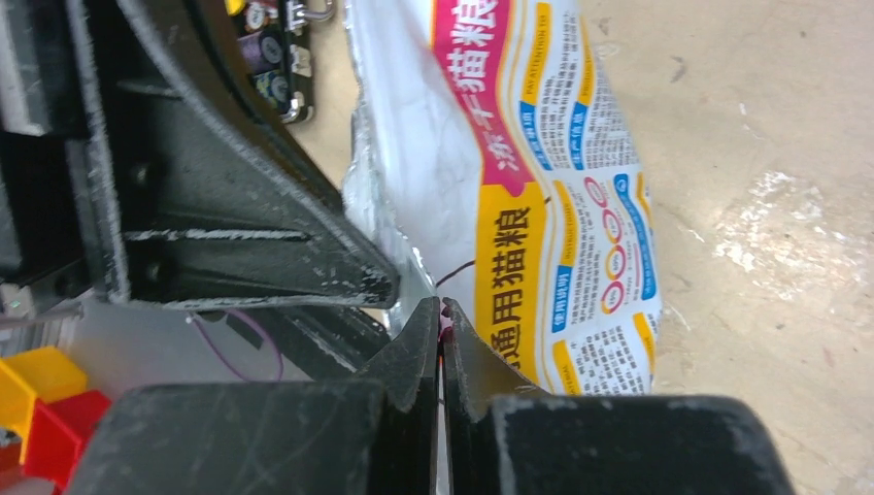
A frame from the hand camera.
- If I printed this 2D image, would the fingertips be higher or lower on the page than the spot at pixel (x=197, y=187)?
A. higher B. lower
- B
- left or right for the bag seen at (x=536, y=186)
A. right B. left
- A
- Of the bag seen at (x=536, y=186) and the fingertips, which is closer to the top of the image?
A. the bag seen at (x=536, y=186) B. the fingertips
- A
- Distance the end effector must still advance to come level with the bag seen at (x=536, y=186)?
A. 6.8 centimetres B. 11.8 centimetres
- A
